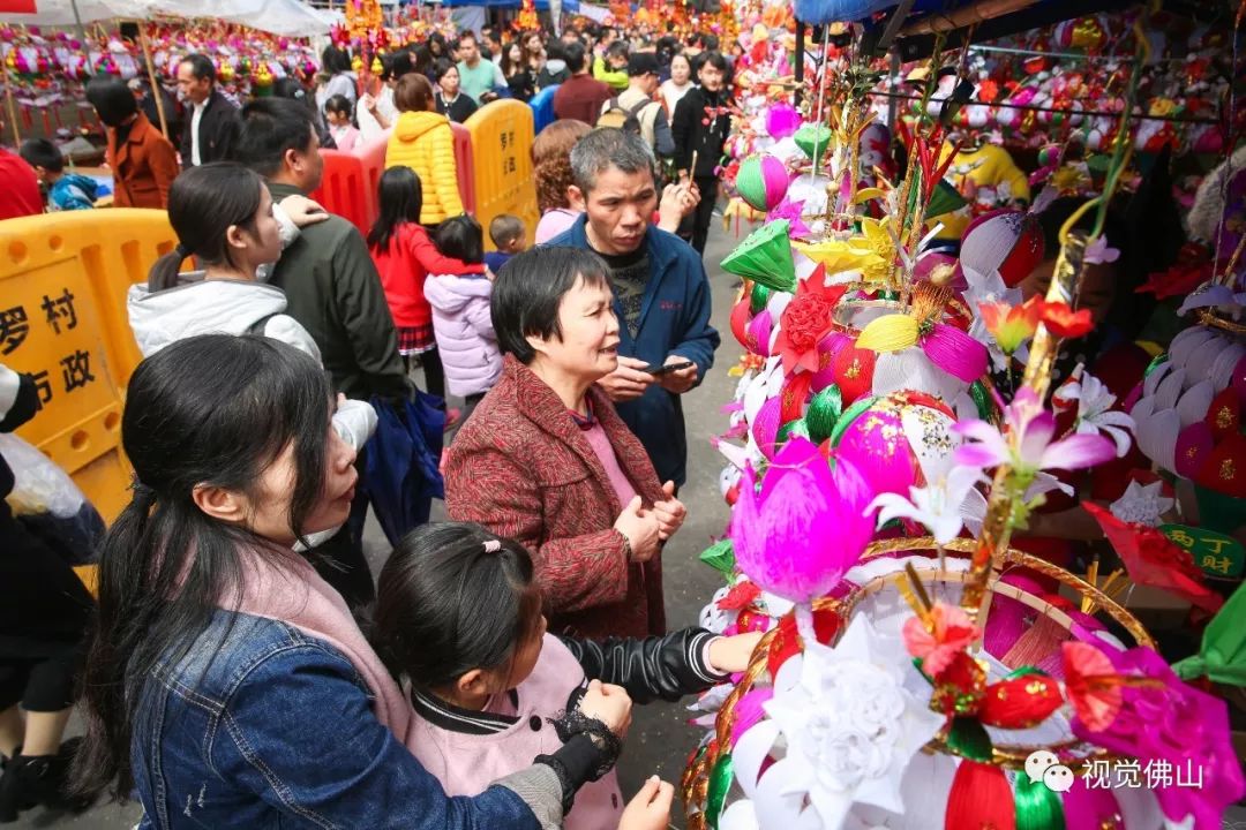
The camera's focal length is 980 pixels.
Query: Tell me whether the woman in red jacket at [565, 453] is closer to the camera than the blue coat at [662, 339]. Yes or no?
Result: yes
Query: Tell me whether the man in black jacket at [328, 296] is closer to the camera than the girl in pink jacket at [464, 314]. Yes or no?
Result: yes
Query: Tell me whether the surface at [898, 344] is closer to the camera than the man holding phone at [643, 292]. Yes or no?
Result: yes
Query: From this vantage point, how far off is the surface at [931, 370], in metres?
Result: 1.215 metres
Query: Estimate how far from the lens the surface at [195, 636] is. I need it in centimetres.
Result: 107.3 centimetres
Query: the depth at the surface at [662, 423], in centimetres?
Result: 215.2 centimetres
